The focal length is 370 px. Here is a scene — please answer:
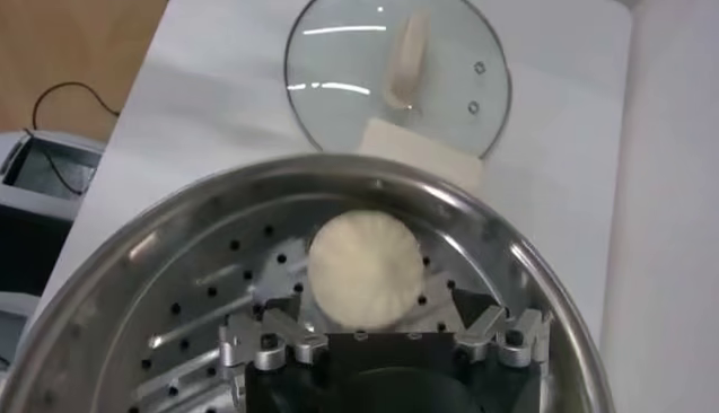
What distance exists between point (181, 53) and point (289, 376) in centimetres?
43.5

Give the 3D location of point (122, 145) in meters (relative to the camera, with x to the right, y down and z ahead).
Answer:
(-0.265, -0.069, 0.415)

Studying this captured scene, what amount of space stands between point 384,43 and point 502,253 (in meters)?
0.345

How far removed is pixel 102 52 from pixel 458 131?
4.153 feet

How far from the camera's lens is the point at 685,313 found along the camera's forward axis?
34.8cm

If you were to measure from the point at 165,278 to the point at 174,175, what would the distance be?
202 millimetres

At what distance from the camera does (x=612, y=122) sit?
48.7 centimetres

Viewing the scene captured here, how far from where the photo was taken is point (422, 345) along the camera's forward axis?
154mm

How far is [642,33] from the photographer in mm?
512

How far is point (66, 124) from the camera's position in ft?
3.702

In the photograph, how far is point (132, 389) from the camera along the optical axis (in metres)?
0.229

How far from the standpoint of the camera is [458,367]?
14.4 centimetres

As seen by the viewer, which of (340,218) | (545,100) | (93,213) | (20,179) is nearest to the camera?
(340,218)

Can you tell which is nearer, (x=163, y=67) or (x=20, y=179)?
(x=163, y=67)

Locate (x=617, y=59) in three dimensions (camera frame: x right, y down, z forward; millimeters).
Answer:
(356, -203, 508)

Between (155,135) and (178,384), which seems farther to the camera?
(155,135)

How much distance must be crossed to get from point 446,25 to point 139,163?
1.334 ft

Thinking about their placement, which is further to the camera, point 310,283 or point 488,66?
point 488,66

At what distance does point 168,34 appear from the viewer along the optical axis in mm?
450

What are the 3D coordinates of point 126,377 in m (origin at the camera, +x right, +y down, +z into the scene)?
(-0.146, 0.107, 0.230)

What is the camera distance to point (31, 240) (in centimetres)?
74.8

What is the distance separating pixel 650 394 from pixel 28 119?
155.8 centimetres

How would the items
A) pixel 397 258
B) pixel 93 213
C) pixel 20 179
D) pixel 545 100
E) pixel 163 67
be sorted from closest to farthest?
pixel 397 258, pixel 93 213, pixel 163 67, pixel 545 100, pixel 20 179
